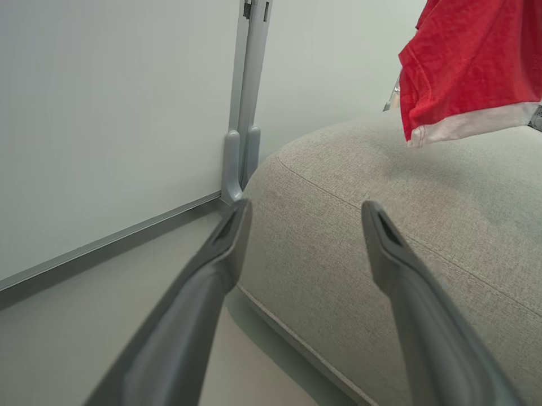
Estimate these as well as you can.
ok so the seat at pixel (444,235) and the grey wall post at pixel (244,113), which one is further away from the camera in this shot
The grey wall post.

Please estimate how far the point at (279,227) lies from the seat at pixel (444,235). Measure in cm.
About 18.3 centimeters.

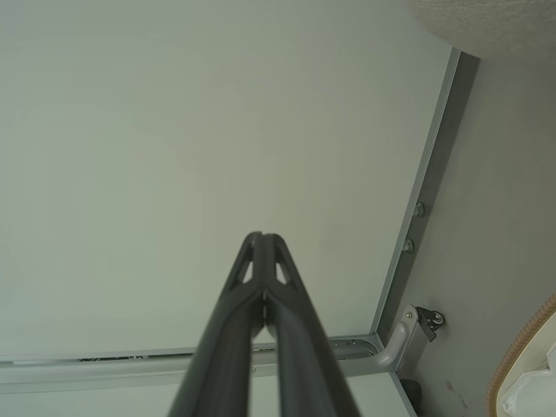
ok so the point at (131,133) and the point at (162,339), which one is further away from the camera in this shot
The point at (162,339).

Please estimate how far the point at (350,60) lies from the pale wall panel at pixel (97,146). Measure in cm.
About 49.1 centimeters.

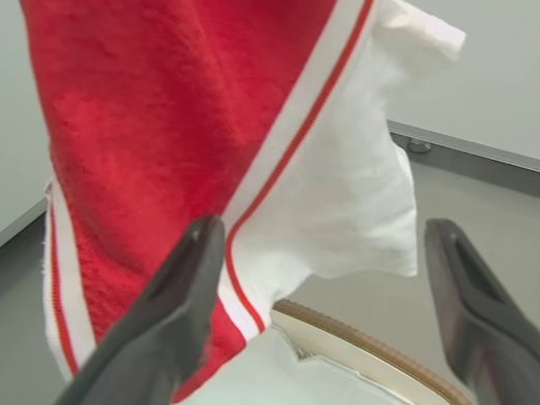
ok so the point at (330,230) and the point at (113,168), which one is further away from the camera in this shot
The point at (330,230).

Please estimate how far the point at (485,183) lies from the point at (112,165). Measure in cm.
About 69.1 centimeters.

